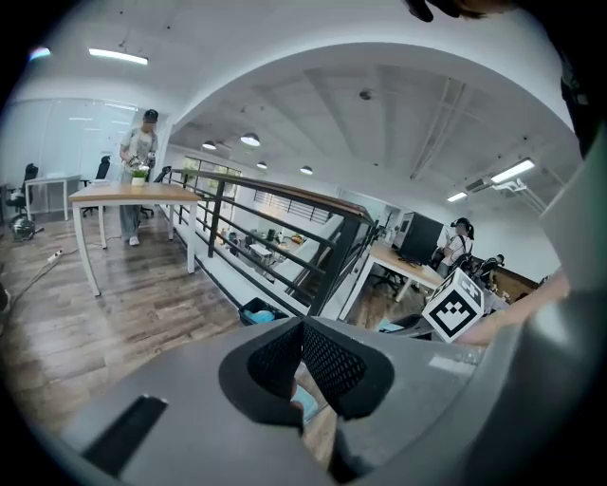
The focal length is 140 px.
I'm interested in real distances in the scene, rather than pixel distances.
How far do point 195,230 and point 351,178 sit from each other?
6.231 m

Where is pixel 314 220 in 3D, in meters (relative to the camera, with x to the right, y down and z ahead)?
(0.598, -1.164, 7.203)

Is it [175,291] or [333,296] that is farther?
[333,296]

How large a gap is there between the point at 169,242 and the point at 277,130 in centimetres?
558.8

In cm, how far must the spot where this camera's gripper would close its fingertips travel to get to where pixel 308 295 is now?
80.6

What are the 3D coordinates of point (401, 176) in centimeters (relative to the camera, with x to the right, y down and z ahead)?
(409.0, -279.4, 492.7)

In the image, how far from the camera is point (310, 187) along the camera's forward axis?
6949 mm

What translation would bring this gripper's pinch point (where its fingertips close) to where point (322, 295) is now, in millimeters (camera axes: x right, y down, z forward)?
(111, 253, 700)

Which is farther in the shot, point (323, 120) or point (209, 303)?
point (323, 120)

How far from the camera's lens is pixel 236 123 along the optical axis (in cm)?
447.8

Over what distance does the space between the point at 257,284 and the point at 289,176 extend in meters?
7.330

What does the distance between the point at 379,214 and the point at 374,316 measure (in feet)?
18.390

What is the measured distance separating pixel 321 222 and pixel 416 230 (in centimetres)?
591.3

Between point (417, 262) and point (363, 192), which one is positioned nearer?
point (417, 262)

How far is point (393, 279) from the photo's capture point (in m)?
2.448

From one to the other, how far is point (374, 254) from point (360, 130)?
14.559 ft

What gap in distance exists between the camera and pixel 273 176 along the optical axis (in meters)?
7.655

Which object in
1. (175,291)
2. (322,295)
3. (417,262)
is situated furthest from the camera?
(417,262)

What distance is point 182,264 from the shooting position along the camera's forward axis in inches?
51.07

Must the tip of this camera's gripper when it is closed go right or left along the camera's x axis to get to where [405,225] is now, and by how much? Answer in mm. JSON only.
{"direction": "right", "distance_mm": 1141}

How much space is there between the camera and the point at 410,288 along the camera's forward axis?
275.4 cm

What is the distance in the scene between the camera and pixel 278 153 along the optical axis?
7.059 metres

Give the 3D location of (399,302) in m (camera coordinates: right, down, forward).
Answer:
(1.592, 0.964, 1.997)

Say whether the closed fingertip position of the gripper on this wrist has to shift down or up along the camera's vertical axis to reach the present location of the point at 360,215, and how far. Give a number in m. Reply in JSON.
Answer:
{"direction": "up", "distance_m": 0.188}

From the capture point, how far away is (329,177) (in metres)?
6.399

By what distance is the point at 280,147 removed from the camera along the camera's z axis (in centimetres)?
636.6

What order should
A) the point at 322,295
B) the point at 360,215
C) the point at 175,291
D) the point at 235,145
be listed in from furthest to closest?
the point at 235,145, the point at 175,291, the point at 322,295, the point at 360,215
